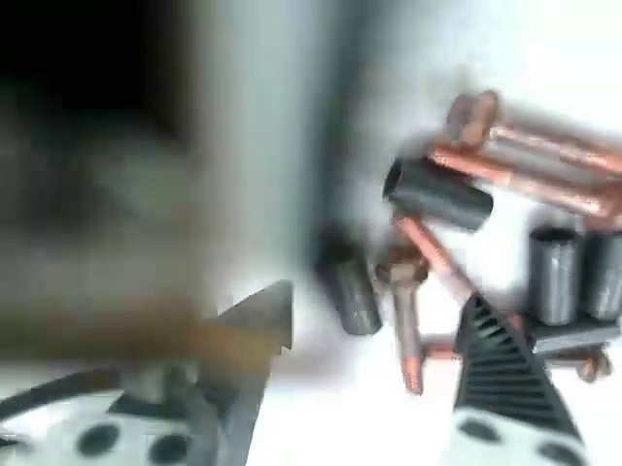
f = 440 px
Prompt: In this image, is the spot at (282, 86) over 31 cm away from the camera? (yes/no)
Response: No

Prompt: From the spot at (282, 86), how far is the spot at (480, 194)? A rough figure will do. Use a full sentence.
Response: The estimated distance from the spot at (480, 194) to the spot at (282, 86) is 7 cm.

Prompt: Checking: how far is the spot at (254, 118) from my camera right now? A rough figure will do. Use a full sentence.
Response: The spot at (254, 118) sits 14 cm from the camera.

Prompt: Estimate the camera's range to the spot at (331, 212). A rough figure will do. Use a full sentence.
Response: From the lens, the spot at (331, 212) is about 16 cm away.

